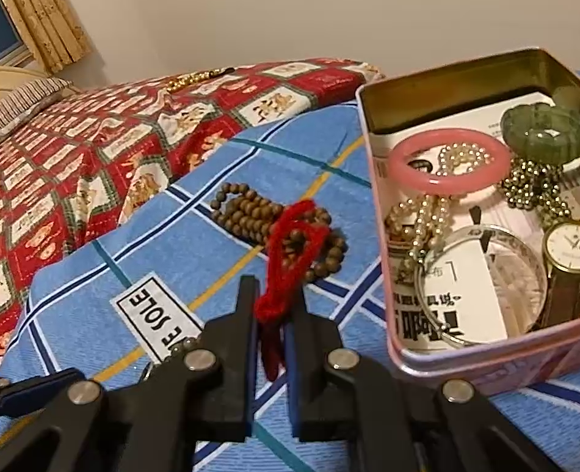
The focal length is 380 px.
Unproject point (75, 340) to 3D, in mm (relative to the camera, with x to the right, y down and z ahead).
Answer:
(-136, 71, 207)

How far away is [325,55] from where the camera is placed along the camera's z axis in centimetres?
142.2

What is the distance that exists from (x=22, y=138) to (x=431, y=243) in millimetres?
1426

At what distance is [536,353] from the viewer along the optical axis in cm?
10.1

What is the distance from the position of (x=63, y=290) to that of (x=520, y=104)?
0.35m

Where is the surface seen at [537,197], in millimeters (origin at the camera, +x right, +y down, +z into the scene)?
(138, -17, 175)

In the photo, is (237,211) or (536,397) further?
(237,211)

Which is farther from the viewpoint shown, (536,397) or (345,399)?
(536,397)

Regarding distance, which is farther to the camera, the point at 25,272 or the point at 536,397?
the point at 25,272

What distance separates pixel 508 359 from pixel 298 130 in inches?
9.69

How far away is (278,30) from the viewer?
1.46m

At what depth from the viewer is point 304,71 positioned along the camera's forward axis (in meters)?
0.50

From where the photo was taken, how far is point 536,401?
0.12 metres

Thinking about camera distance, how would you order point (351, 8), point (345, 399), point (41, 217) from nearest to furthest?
point (345, 399)
point (41, 217)
point (351, 8)

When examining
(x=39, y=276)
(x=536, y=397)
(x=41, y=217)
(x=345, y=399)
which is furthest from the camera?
(x=41, y=217)

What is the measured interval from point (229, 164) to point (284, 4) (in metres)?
1.36

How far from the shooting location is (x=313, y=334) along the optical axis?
9.2 cm

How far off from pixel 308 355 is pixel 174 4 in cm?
210.9

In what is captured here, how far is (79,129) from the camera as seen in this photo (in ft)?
2.39

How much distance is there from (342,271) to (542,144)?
13.5 centimetres

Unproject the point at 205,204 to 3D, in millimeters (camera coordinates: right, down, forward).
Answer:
(-64, -23, 279)

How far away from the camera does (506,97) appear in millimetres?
232

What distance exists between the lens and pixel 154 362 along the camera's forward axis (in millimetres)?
194
